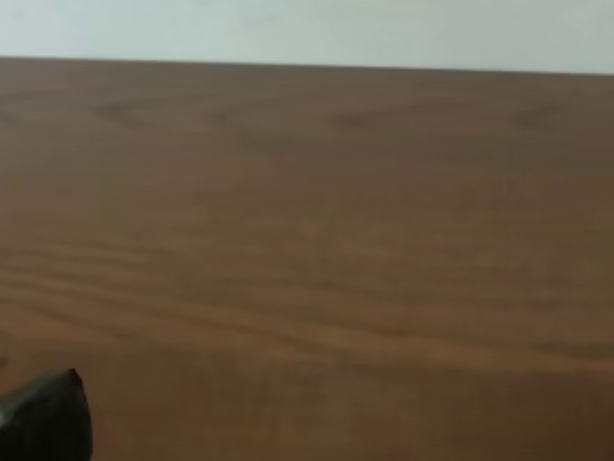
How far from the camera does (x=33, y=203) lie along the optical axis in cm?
47.8

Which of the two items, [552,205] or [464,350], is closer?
[464,350]

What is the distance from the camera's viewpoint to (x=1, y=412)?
0.088m

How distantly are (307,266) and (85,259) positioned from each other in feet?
0.415

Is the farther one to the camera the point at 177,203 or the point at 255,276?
the point at 177,203

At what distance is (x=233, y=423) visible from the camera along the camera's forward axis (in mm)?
314

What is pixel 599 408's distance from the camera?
0.291m

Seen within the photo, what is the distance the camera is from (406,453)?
28.9 centimetres

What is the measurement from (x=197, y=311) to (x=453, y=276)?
0.438 feet

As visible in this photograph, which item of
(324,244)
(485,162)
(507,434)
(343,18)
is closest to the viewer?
(507,434)

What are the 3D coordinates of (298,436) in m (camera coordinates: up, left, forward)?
(-0.085, 0.002, 0.304)

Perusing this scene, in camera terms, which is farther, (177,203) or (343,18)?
(343,18)

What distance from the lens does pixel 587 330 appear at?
0.327 m

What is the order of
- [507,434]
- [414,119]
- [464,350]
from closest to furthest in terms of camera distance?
[507,434]
[464,350]
[414,119]

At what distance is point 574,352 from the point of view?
31.7 cm

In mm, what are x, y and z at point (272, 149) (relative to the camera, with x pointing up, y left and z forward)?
(57, 23, 502)

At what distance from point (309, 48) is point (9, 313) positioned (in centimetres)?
33.2

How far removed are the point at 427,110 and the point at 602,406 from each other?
29.3 cm

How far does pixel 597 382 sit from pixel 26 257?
0.317 metres

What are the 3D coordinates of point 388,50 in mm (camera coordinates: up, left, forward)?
(154, -71, 589)

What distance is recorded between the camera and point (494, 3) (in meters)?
0.537

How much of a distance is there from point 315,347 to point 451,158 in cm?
18.8

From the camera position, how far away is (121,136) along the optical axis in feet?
1.783
